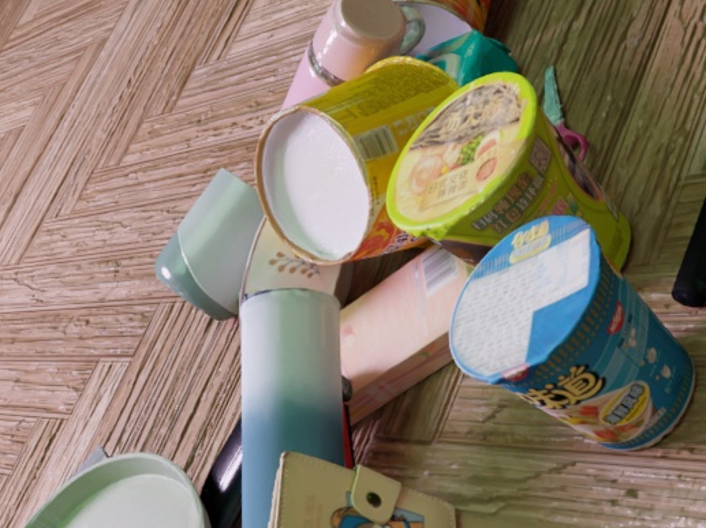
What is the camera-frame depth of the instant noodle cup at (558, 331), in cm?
66.5
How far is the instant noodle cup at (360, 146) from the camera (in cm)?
85.7
